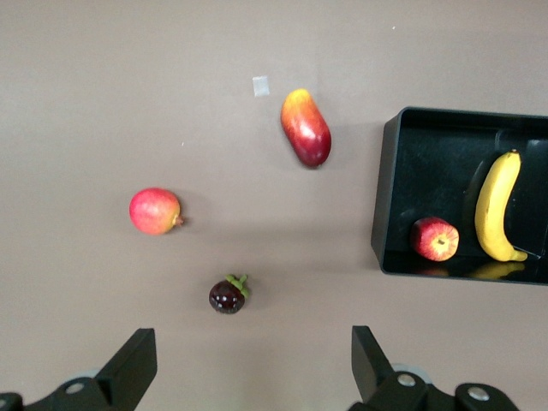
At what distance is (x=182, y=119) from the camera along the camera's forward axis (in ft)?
1.81

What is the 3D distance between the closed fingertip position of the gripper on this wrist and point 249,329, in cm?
48.3

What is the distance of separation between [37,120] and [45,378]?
0.50 m

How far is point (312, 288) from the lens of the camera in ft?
1.96

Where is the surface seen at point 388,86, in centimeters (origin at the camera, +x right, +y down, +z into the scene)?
(18.0, -19.9, 53.4)

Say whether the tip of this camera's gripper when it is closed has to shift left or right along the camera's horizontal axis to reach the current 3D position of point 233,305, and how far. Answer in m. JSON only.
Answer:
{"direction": "left", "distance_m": 0.062}

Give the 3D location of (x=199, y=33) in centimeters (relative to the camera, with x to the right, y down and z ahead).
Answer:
(-12.3, -28.1, 52.7)

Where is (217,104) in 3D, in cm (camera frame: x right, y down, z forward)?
(-9.8, -17.2, 54.6)

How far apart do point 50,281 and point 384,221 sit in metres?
0.61

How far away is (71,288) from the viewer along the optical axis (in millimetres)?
615

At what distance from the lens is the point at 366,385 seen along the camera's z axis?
4.94 inches

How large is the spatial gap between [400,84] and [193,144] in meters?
0.35

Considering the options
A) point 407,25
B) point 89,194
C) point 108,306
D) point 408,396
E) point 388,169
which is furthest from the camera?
point 108,306

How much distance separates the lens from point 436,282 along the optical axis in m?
0.59

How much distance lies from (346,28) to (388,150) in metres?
0.21

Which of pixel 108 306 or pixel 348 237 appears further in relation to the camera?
pixel 108 306

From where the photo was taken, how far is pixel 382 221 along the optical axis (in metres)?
0.50

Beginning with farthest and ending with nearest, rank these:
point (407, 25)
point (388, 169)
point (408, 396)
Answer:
point (407, 25) → point (388, 169) → point (408, 396)

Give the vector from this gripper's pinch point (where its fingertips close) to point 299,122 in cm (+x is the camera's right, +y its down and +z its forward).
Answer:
(4.4, -19.1, 33.2)

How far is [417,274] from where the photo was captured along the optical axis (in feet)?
1.56

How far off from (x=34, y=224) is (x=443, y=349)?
2.578ft

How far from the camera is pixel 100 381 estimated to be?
112mm

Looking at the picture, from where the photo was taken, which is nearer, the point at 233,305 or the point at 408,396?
the point at 408,396

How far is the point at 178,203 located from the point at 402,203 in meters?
0.38

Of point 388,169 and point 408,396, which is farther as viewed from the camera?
point 388,169

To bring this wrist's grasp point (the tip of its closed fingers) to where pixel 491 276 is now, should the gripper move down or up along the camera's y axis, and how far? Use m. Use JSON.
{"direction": "down", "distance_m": 0.037}

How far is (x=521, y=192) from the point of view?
0.56 m
